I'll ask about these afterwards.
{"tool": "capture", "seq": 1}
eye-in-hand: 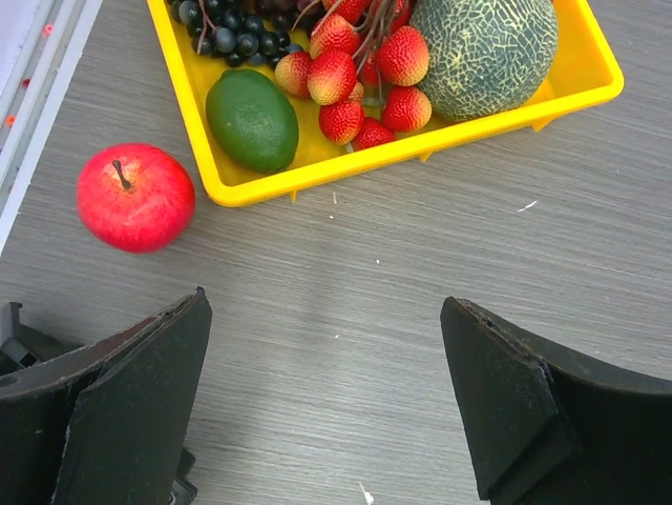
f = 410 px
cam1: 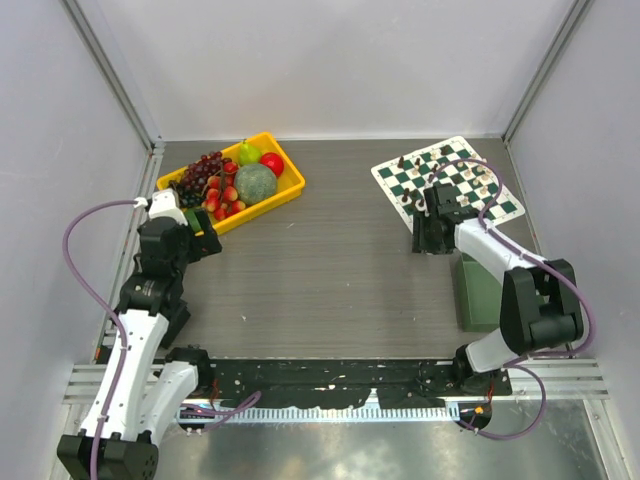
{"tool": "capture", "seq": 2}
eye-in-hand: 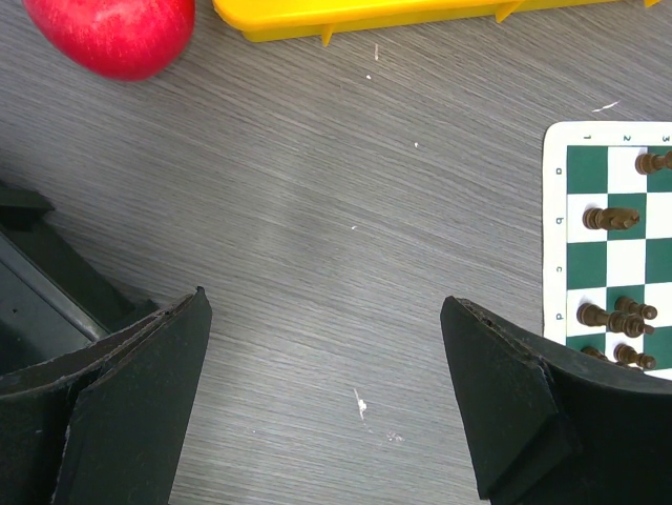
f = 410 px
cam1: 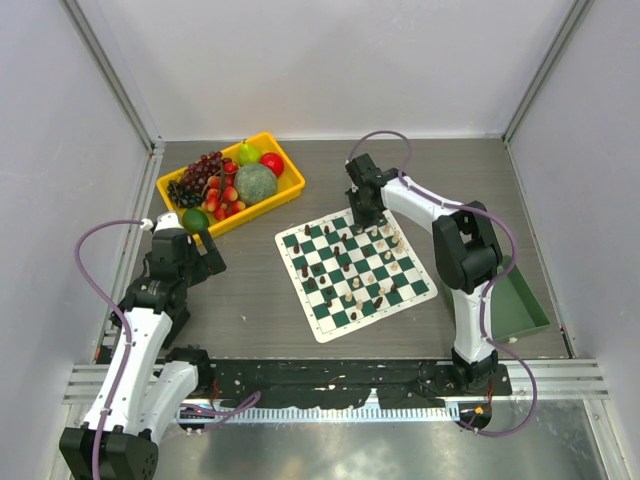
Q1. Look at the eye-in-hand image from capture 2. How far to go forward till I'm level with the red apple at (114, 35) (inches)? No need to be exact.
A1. 5 in

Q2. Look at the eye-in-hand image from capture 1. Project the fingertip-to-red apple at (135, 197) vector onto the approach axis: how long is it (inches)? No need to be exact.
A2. 5 in

